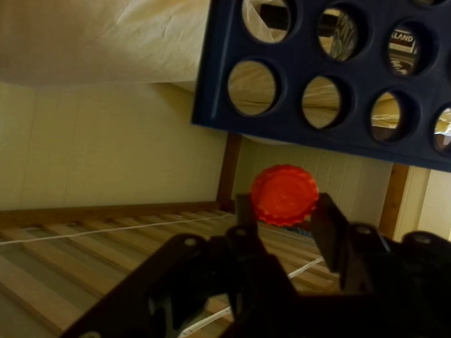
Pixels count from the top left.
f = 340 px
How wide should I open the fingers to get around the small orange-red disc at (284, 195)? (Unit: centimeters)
3.1 cm.
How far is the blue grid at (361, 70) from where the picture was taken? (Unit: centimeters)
15.8 cm.
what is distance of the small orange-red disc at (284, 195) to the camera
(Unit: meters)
0.157 m.
